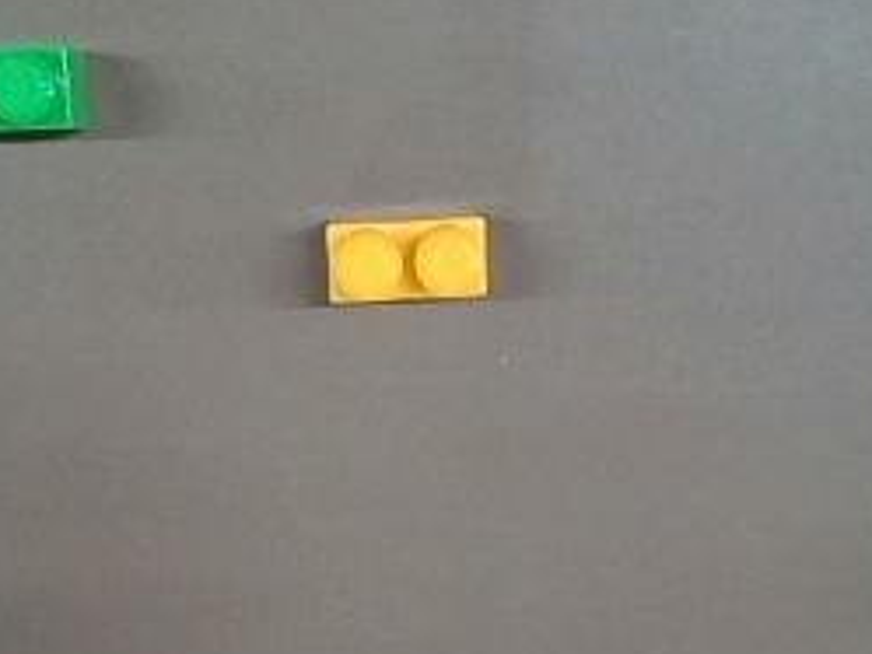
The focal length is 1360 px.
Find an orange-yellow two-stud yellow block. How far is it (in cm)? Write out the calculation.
Pixel: (379, 257)
Opposite edges: (331, 264), (485, 256)
Size in pixels = √((485 - 331)² + (264 - 256)²) = 154 px
Actual size ≈ 6.0 cm
Depth = focal length × actual size / size in pixels = 1360 × 6.0 / 154 = 53.0 cm
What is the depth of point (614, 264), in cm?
57.3
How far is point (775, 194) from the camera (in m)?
0.567
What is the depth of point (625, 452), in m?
0.594
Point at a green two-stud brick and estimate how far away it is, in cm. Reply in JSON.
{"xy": [8, 89], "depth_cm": 50.1}
